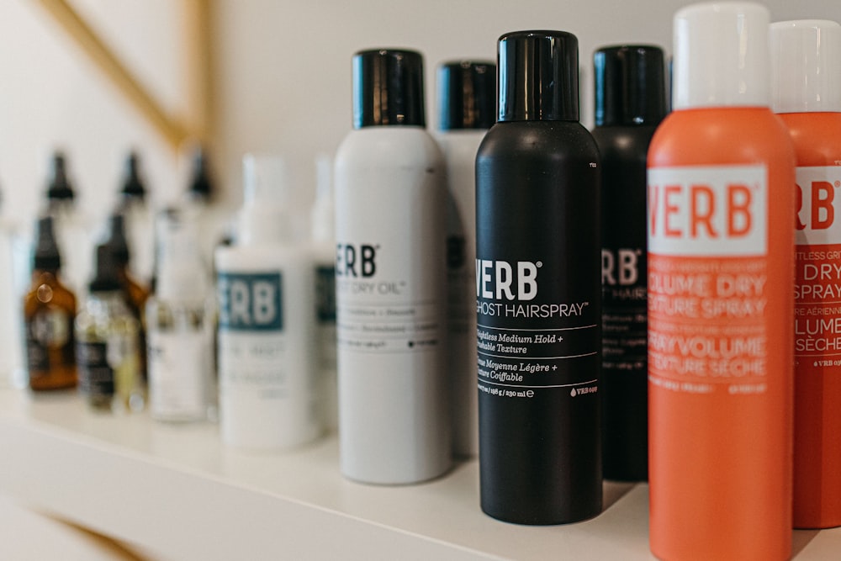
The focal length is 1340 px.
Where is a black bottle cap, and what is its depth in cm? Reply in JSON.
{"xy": [538, 76], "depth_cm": 60.2}
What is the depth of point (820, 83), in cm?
60.1
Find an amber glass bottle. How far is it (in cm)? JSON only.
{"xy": [49, 318], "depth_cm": 88.1}
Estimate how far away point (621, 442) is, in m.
0.663
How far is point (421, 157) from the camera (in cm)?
66.3
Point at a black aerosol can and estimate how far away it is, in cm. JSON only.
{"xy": [540, 290], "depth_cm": 59.8}
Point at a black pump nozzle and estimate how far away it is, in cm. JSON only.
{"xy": [46, 247], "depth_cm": 88.9}
